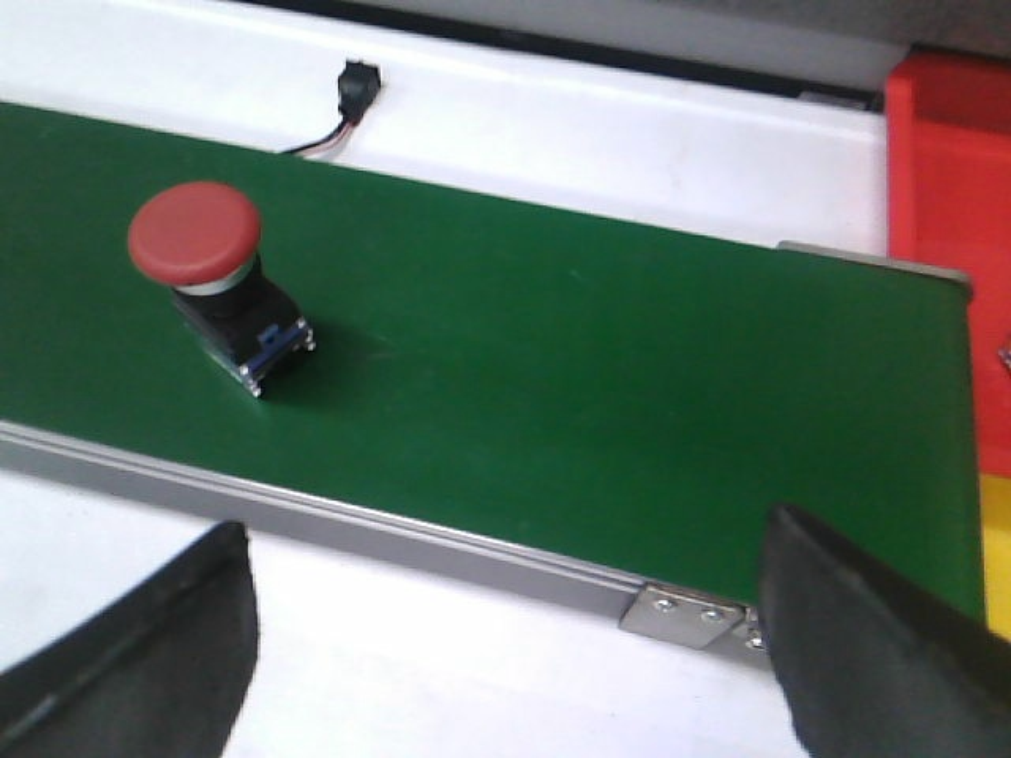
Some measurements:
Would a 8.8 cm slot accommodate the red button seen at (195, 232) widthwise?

Yep

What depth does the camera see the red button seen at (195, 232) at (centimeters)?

22.4 cm

